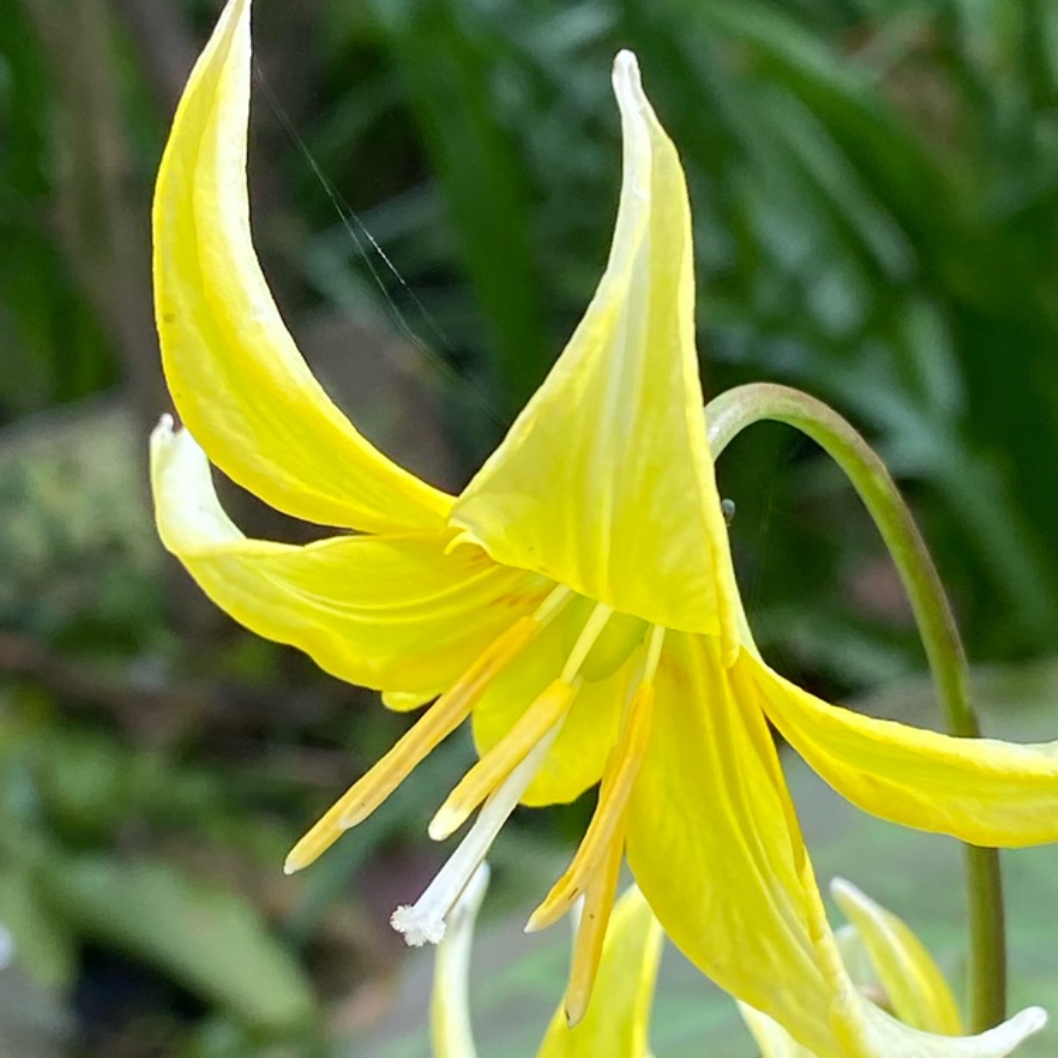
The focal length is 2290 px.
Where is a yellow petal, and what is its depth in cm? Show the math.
Location: (621, 421)
Endpoints: (604, 603), (634, 61)
Size in pixels = sqrt((634 - 604)^2 + (603 - 61)^2) = 543 px
Actual size ≈ 3.5 cm
Distance = focal length * actual size / size in pixels = 2290 * 3.5 / 543 = 14.8 cm
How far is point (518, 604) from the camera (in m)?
0.194
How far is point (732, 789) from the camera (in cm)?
17.8
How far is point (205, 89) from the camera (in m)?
0.157
